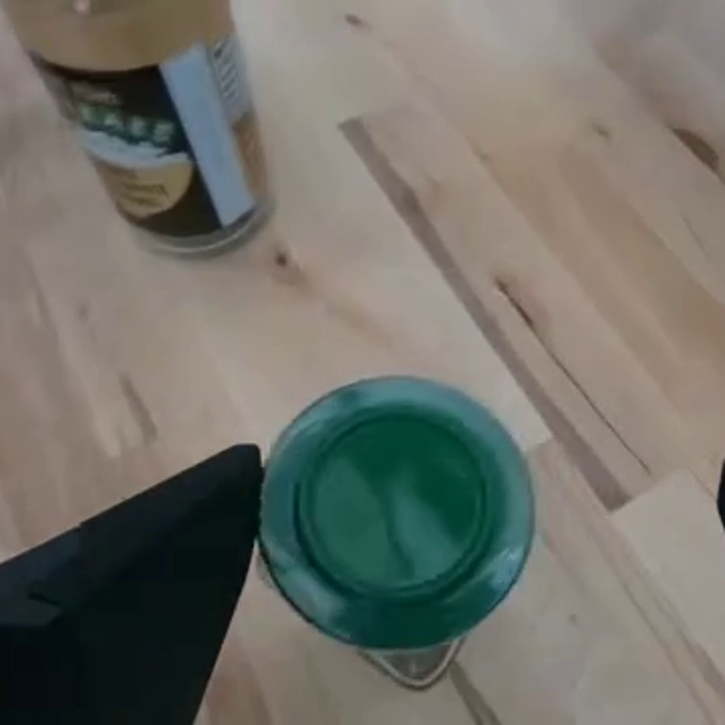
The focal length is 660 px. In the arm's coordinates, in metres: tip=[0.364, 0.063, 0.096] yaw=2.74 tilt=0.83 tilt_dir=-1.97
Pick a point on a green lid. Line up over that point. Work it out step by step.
Green lid: at (397, 512)
Spot straight below the gripper: (498, 478)
Offset right in the image ~ -0.017 m
Offset up in the image ~ -0.007 m
Image right, in the arm's axes = (cos(yaw), sin(yaw)) = (cos(2.74), sin(2.74)) = (-0.920, 0.391)
Image up, in the arm's axes = (-sin(yaw), cos(yaw)) = (-0.391, -0.920)
Move = offset right * image right + offset up * image up = -0.017 * (-0.920, 0.391) + (-0.007) * (-0.391, -0.920) = (0.018, 0.000) m
Target = tip + move = (0.364, 0.063) + (0.018, 0.000) = (0.382, 0.063) m
Distance to move = sqrt(0.018**2 + 0.000**2) = 0.018 m
Lined up to begin with (within 0.02 m)? 0.018 < 0.02, so yes
